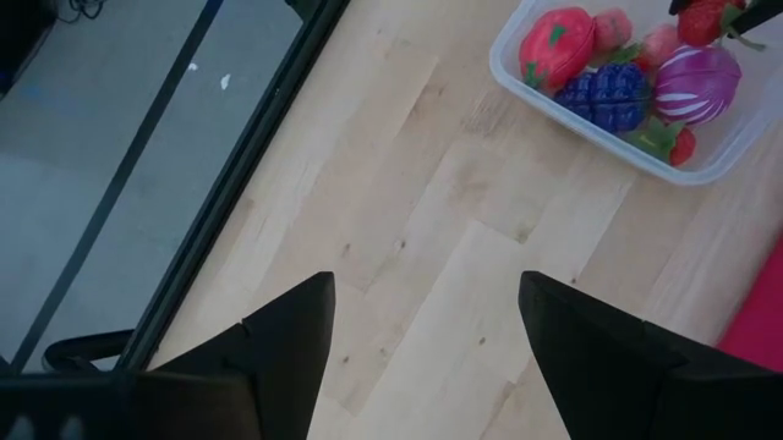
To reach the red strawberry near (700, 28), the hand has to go right.
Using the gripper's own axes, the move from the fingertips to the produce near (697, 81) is 186 millimetres right, 56 millimetres up and 174 millimetres forward.
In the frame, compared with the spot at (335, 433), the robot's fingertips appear higher.
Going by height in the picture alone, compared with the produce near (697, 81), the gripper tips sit lower.
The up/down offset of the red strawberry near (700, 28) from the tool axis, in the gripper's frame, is 85 millimetres up.
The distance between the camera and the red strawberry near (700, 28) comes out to 228 millimetres.
